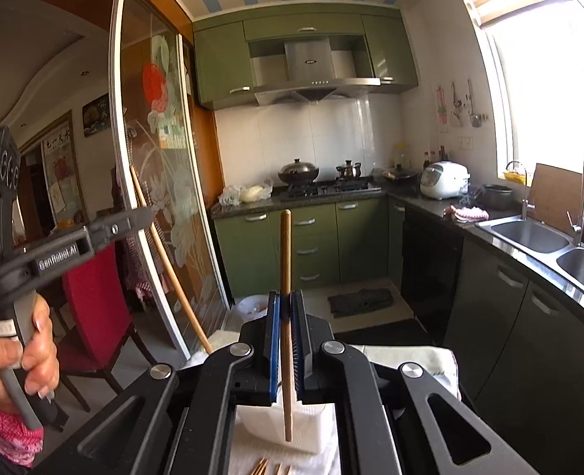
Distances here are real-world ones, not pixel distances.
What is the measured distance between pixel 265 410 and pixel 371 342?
1.337 meters

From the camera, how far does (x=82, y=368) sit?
0.762m

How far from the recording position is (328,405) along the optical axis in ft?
0.839

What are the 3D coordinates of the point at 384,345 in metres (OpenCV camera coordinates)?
(0.569, 0.654, 1.378)

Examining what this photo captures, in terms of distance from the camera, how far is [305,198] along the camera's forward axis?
176.6 centimetres

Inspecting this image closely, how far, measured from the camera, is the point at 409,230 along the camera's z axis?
55.98 inches

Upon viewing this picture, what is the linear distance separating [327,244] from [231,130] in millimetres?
1288

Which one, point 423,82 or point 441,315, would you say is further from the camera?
point 423,82

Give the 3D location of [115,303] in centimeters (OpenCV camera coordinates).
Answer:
(-90.2, 33.9, 103.1)

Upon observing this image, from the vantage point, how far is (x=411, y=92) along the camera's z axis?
1.794m

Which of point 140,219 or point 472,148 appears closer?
point 140,219

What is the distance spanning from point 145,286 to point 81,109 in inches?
91.72

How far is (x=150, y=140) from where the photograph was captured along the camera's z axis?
976mm

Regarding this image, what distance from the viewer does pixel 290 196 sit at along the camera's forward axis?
1869mm

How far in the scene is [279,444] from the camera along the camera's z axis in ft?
1.038

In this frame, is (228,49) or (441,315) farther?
(228,49)

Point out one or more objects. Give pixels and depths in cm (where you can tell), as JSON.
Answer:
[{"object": "glass sliding door", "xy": [160, 214]}, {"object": "red chair", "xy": [94, 305], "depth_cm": 84.1}, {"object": "cloth-covered table", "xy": [406, 358]}]

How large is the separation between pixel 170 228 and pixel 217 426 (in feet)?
4.083
